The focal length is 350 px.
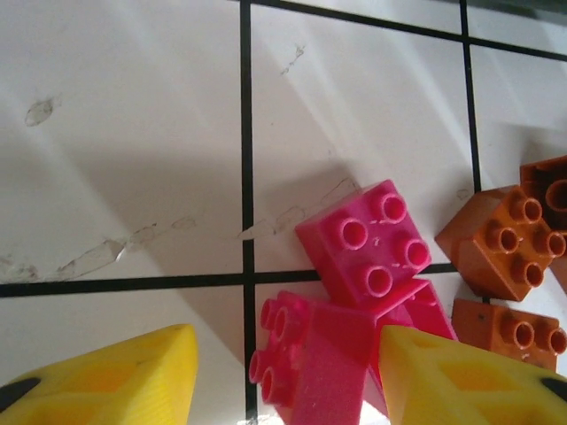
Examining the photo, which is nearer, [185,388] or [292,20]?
[185,388]

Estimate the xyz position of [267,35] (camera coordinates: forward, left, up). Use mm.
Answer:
(127, 5, 65)

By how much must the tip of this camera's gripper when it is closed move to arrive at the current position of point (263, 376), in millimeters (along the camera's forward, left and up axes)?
(1, 6, -10)

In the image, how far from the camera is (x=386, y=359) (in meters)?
0.088

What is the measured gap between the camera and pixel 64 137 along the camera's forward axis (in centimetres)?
10.4

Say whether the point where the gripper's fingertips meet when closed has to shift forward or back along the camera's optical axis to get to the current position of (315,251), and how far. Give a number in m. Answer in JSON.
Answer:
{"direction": "forward", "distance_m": 0.020}

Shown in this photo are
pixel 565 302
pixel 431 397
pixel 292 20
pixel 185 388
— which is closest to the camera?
pixel 431 397

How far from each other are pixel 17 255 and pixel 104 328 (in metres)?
0.032

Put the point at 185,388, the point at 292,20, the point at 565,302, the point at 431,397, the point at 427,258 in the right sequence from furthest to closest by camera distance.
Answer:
the point at 565,302 > the point at 292,20 > the point at 427,258 > the point at 185,388 > the point at 431,397

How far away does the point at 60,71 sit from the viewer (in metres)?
0.105

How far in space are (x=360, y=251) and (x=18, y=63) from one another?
11.6 centimetres

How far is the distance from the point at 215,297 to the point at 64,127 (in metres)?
0.070

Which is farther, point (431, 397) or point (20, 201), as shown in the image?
point (20, 201)

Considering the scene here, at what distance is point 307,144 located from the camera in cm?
12.7

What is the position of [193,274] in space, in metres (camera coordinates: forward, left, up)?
(0.111, 0.028, -0.019)

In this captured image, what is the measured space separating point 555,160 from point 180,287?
15.5cm

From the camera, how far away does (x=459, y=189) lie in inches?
5.73

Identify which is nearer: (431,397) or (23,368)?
(431,397)

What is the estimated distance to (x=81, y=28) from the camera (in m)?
0.108

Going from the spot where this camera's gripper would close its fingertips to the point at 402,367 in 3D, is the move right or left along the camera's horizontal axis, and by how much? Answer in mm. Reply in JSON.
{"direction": "right", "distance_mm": 26}

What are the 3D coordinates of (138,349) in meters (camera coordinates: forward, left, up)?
(0.076, 0.031, -0.030)

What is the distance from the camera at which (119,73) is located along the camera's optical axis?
11.0cm

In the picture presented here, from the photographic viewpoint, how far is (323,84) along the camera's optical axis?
5.18 inches

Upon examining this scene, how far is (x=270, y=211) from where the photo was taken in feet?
0.396

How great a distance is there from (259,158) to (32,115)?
6.9 cm

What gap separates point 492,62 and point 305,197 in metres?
0.113

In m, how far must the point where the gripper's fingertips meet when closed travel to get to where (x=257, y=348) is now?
0.025
